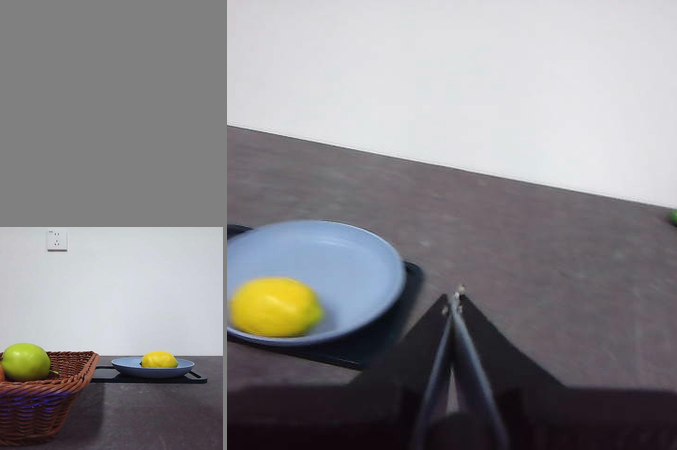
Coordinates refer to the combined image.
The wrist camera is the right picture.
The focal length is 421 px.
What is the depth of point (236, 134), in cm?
80.0
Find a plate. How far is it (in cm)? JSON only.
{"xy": [347, 263], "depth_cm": 48.5}
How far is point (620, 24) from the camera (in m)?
0.654
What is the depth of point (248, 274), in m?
0.443
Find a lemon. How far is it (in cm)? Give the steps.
Location: (273, 306)
Edges: (275, 277), (275, 337)
Span in pixels = 337 − 277 = 60 px
Real span ≈ 5.0 cm
Distance = focal length × real span / span in pixels = 421 × 5.0 / 60 = 35.1 cm
